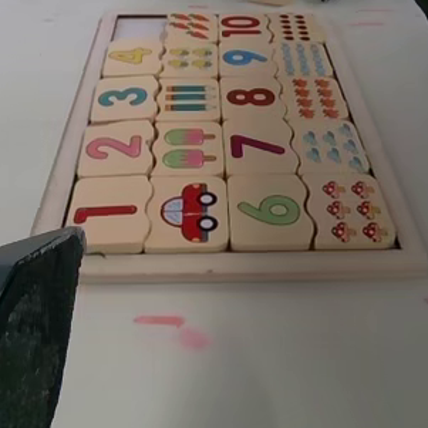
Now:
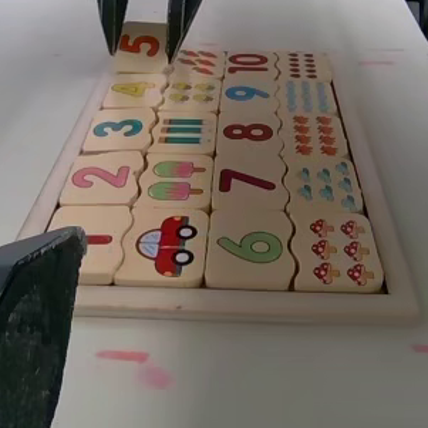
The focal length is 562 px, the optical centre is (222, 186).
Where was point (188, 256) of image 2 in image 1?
[212, 222]
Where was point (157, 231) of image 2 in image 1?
[178, 198]
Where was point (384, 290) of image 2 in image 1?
[397, 246]
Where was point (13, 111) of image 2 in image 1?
[13, 82]
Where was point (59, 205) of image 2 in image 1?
[77, 177]
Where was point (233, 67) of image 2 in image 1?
[227, 31]
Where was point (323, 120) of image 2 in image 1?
[321, 82]
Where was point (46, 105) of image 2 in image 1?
[46, 75]
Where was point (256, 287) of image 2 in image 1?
[279, 249]
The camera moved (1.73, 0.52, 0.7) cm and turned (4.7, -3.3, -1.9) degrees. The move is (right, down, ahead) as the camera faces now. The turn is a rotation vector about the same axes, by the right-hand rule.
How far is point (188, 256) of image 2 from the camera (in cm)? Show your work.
Match in image 1: (212, 222)
Lens distortion: small
With the camera's turn undone = (212, 222) rotated by (-4.7, 3.3, 1.9) degrees = (242, 269)
Disparity in x = 242 - 188 = 54 px
Pixels from centre = 242 - 222 = 20 px
Depth = (focal length * move right - pixels from centre * move ahead) / disparity = (562 * 1.73 - 20 * 0.7) / 54 = (972.26 - 14) / 54 = 958.26 / 54 = 17.7 cm
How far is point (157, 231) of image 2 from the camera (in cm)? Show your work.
Match in image 1: (178, 198)
Lens distortion: small
With the camera's turn undone = (178, 198) rotated by (-4.7, 3.3, 1.9) degrees = (209, 243)
Disparity in x = 209 - 157 = 52 px
Pixels from centre = 209 - 222 = -13 px
Depth = (focal length * move right - pixels from centre * move ahead) / disparity = (562 * 1.73 - (-13) * 0.7) / 52 = (972.26 - (-9.1)) / 52 = 981.36 / 52 = 18.9 cm
